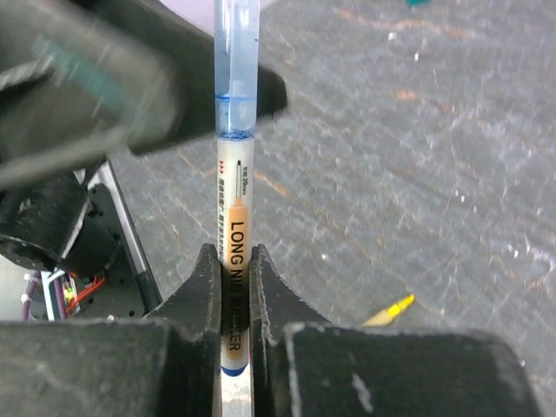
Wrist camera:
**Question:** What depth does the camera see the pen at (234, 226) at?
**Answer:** 0.116 meters

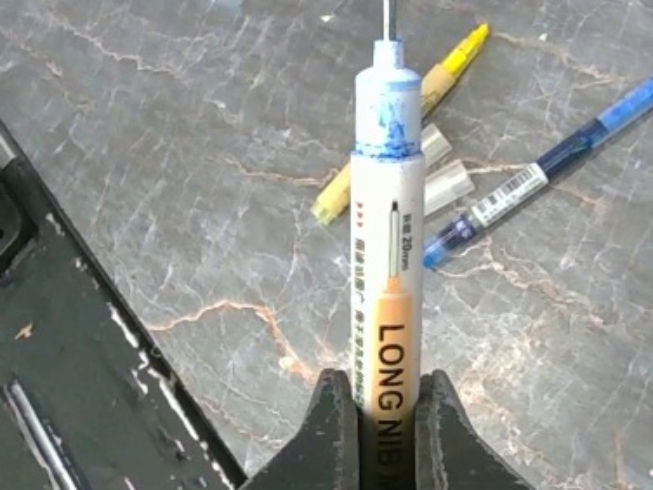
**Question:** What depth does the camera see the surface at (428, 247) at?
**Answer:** 0.290 meters

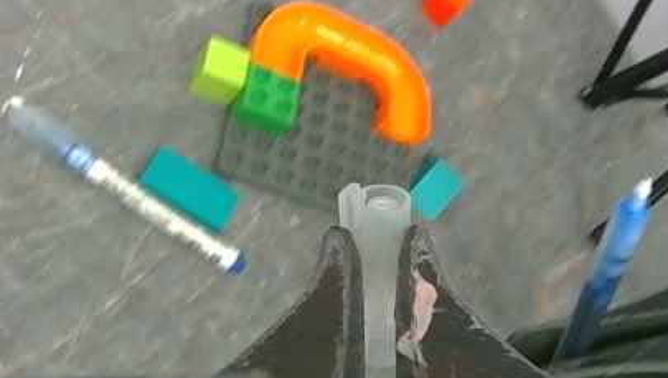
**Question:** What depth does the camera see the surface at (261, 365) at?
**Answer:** 0.082 meters

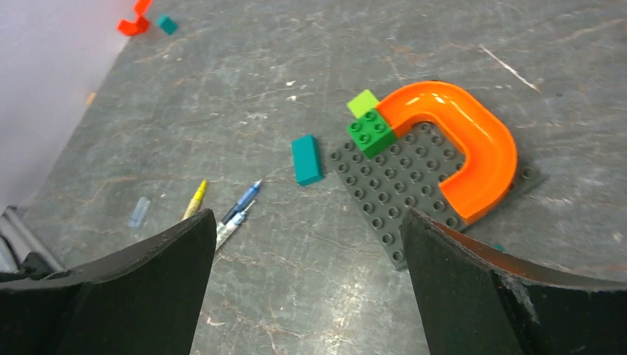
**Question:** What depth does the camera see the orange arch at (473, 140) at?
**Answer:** 0.240 meters

